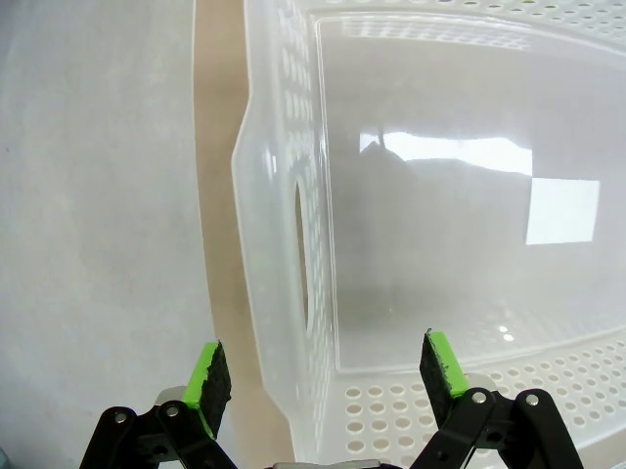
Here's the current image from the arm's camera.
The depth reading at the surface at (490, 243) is 16.5 centimeters.
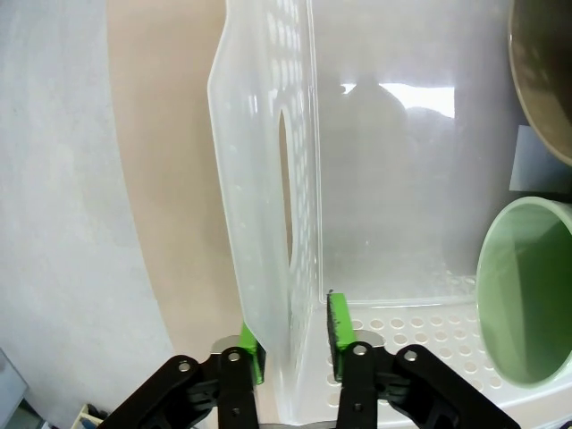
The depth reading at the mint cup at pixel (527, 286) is 15.3 centimeters.
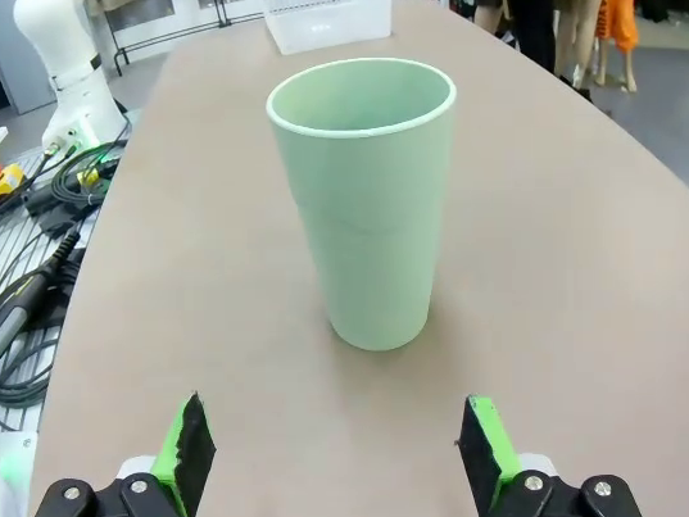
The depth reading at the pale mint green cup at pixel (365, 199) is 19.6 centimeters.
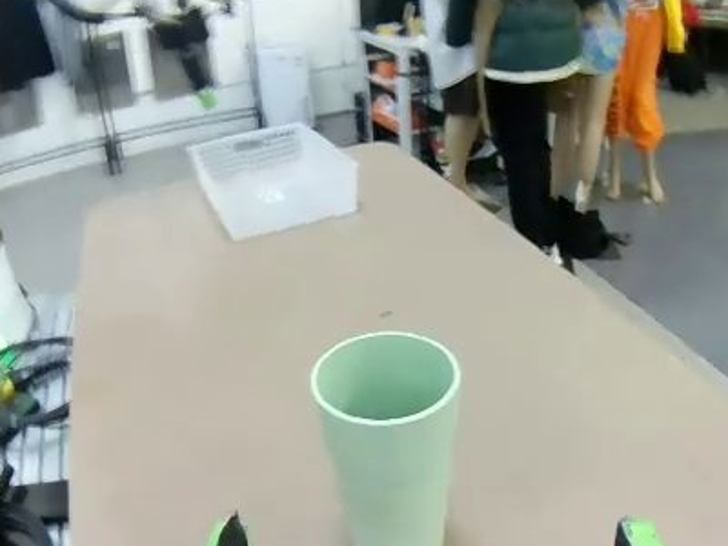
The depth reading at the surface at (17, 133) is 373.9 centimeters.
